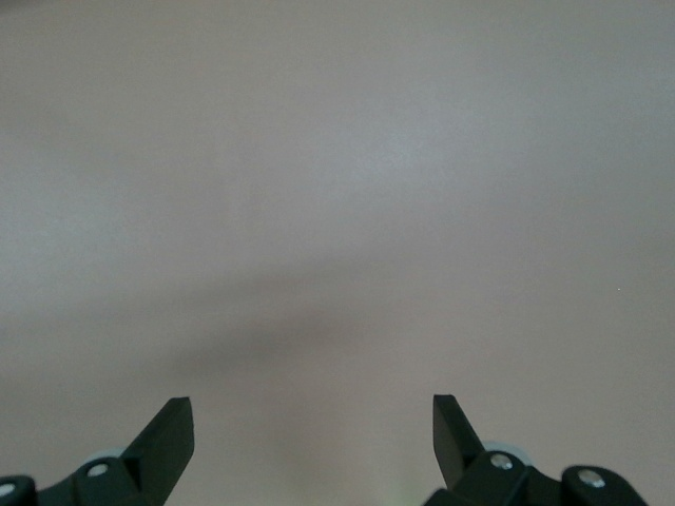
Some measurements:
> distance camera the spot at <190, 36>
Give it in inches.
about 22.8 inches
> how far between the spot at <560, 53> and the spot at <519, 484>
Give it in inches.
about 25.4 inches
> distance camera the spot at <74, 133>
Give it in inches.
about 23.7 inches
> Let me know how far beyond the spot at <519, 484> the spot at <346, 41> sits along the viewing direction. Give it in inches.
about 18.9 inches
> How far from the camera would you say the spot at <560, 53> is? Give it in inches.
about 22.6 inches
